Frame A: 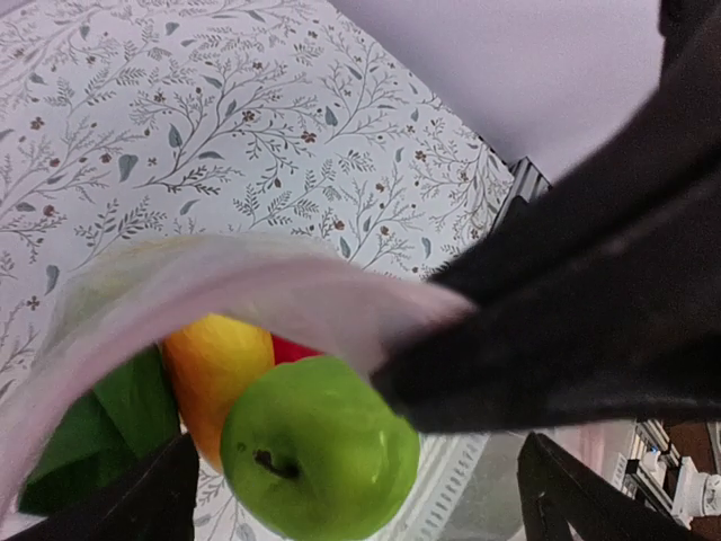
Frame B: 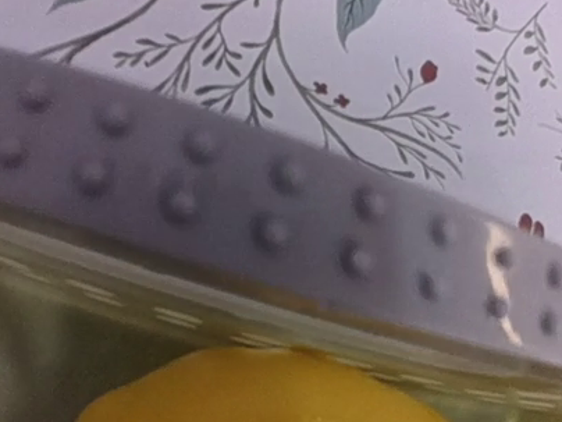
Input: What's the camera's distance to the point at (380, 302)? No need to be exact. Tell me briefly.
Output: I'd say 0.03 m.
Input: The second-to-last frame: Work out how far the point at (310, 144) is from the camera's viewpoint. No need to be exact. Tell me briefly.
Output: It's roughly 0.43 m from the lens.
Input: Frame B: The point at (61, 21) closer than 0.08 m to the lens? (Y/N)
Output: N
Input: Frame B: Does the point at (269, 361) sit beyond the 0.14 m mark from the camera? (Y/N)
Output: N
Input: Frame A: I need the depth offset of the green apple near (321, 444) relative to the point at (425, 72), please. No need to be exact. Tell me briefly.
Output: I'd say -0.48 m.
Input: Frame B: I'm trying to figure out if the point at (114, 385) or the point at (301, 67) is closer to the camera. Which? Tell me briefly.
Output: The point at (114, 385) is closest.
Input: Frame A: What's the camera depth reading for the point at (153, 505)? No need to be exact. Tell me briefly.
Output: It's 0.07 m away.
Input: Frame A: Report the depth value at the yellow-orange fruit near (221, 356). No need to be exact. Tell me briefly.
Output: Roughly 0.15 m from the viewpoint.
